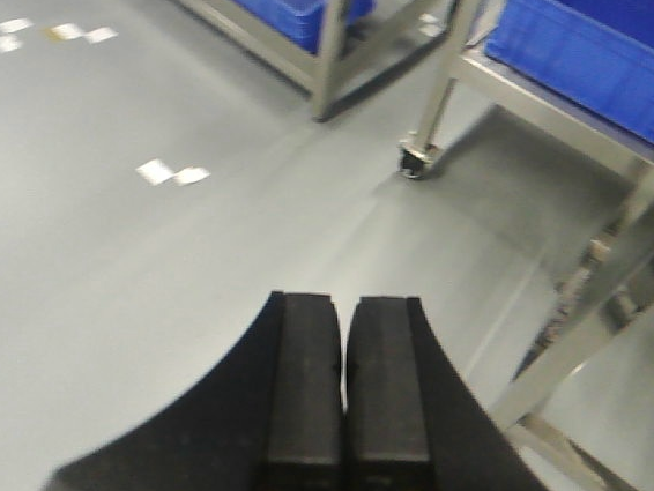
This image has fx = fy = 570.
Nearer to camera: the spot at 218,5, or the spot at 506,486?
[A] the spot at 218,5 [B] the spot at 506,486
B
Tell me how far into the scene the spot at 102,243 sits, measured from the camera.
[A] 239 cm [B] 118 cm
B
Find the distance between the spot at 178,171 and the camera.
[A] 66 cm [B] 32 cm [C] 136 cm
C
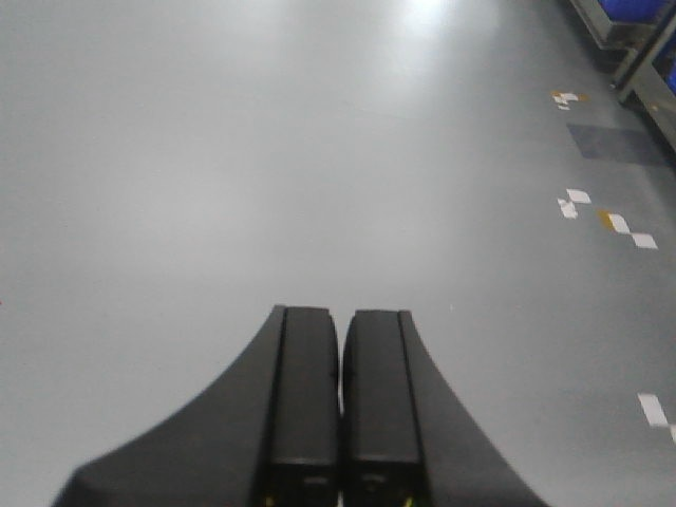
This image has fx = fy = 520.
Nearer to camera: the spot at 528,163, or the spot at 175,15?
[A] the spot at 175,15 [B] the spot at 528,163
B
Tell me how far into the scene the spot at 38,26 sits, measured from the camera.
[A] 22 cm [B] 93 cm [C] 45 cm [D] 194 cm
D
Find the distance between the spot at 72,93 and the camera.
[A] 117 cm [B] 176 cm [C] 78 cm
B
